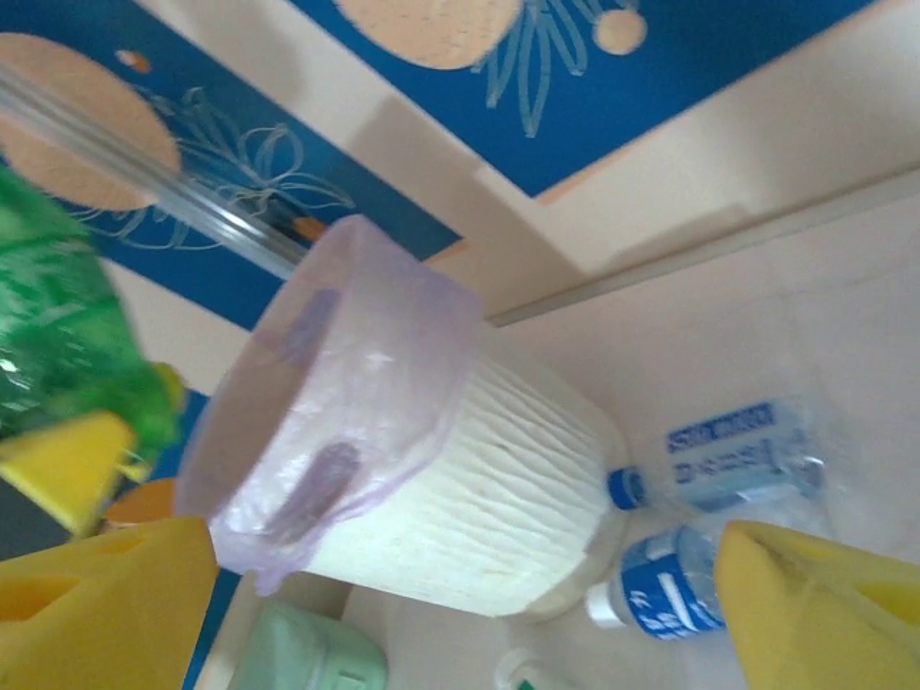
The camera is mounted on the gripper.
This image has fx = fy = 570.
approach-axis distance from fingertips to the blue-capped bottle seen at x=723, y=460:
22.1 centimetres
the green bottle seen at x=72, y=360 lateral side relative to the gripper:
Left
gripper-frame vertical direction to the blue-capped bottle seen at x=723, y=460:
Down
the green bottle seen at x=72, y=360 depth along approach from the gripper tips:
12.4 centimetres
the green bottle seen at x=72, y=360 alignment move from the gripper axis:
15.4 centimetres to the left, then 3.2 centimetres down
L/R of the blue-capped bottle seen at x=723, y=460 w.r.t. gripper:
Right
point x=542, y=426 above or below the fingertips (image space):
Above
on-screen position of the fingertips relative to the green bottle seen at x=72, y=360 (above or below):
Below
